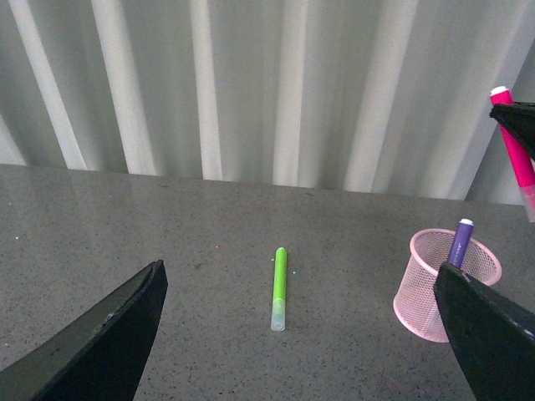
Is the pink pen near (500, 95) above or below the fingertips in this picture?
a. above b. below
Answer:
a.
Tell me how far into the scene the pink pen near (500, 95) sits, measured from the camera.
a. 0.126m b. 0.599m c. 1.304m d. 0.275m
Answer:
d.
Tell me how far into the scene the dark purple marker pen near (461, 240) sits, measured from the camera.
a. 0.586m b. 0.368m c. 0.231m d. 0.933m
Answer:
b.
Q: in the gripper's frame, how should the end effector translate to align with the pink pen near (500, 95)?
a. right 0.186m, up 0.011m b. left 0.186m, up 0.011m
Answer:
a.
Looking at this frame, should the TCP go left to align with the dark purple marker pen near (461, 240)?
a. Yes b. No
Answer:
b.
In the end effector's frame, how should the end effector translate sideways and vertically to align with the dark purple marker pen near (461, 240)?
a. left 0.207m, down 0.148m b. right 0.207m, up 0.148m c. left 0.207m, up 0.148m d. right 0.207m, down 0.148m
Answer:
d.
